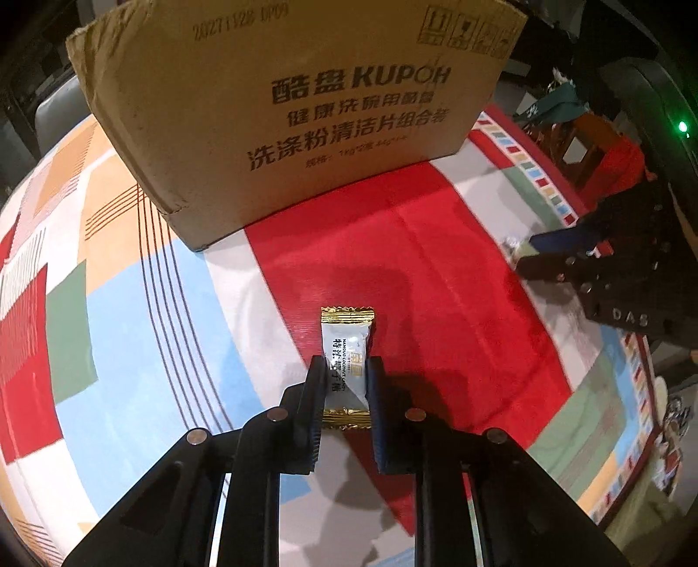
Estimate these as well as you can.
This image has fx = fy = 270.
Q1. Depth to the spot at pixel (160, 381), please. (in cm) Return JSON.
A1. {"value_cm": 12.6}

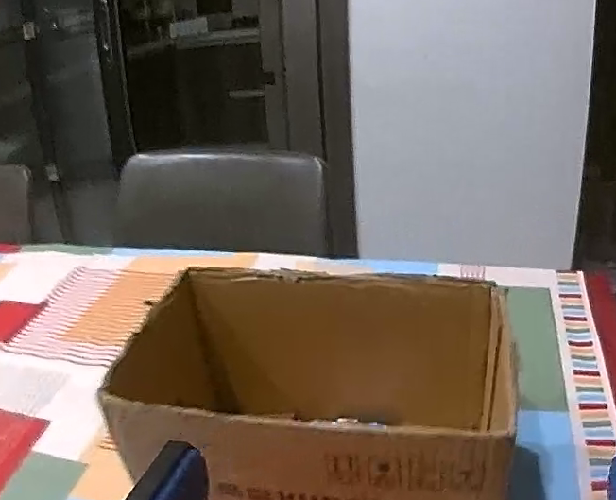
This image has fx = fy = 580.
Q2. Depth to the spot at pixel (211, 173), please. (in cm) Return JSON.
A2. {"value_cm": 87.9}

